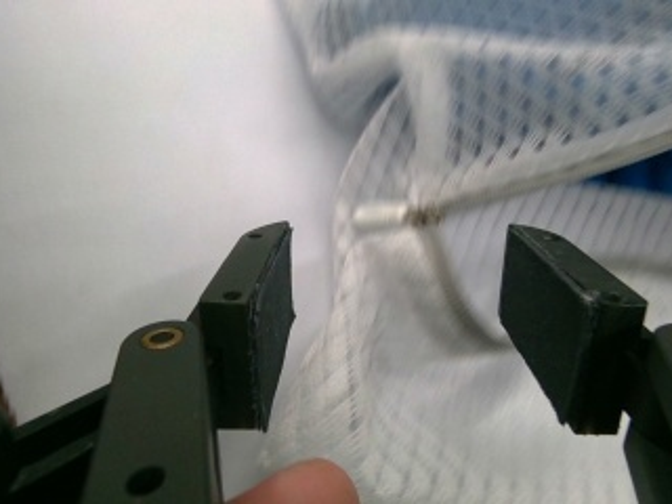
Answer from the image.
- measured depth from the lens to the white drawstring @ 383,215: 16.0 cm
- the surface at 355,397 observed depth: 10.5 cm
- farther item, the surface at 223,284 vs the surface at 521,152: the surface at 521,152
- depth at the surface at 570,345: 7.5 cm
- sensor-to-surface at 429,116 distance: 16.2 cm
